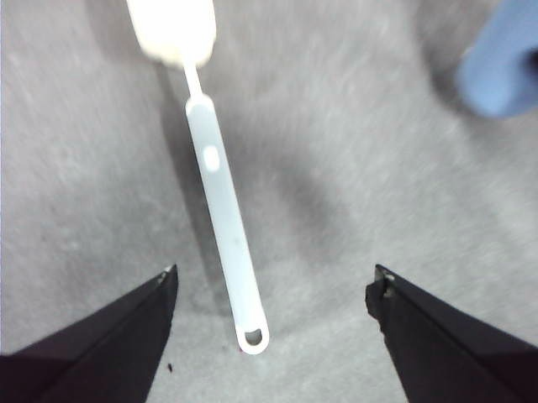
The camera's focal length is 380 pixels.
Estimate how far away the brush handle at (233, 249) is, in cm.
24.5
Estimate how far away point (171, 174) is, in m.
0.260
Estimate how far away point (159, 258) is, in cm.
24.4
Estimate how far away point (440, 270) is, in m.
0.269
